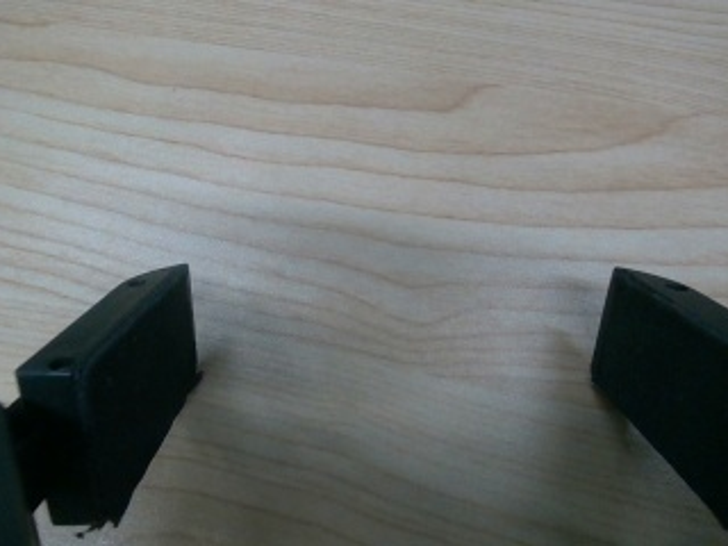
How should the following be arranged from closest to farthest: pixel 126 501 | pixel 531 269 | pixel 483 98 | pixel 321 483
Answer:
pixel 126 501 → pixel 321 483 → pixel 531 269 → pixel 483 98

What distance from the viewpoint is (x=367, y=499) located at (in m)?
0.091

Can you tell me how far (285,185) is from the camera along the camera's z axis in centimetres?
12.2

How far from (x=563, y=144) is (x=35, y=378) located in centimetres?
12.6

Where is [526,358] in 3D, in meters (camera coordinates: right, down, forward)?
(0.034, 0.018, 0.104)

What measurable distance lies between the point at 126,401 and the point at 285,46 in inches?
4.57

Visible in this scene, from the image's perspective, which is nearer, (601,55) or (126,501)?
(126,501)

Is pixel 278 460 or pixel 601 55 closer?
pixel 278 460

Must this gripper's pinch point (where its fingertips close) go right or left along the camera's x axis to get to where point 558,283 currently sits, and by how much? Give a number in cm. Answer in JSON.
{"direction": "right", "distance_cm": 3.9}

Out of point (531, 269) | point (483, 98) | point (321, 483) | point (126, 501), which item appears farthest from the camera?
point (483, 98)

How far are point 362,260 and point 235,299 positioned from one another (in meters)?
0.030

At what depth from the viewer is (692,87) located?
141 mm

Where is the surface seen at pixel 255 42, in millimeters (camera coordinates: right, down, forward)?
(-32, -69, 146)

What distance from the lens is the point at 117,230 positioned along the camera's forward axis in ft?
0.377

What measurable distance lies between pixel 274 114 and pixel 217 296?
0.055m

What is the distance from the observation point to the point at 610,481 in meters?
0.094

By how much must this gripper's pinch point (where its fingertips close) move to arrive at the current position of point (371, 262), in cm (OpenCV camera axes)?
(-0.3, -0.9, 0.0)

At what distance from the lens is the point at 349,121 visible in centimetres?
13.2

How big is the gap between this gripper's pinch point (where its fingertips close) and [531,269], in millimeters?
34

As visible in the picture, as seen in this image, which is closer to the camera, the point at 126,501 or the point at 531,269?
the point at 126,501

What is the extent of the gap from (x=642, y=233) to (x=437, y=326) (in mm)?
56

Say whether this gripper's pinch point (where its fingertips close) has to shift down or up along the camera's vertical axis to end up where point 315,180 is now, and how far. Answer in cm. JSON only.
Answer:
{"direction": "up", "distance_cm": 2.9}

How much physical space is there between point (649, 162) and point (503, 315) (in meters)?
0.060

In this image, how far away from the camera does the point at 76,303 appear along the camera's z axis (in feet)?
0.348

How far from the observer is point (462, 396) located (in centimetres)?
10.0

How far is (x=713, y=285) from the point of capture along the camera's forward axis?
113mm

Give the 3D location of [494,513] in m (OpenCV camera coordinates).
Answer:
(0.024, 0.044, 0.090)
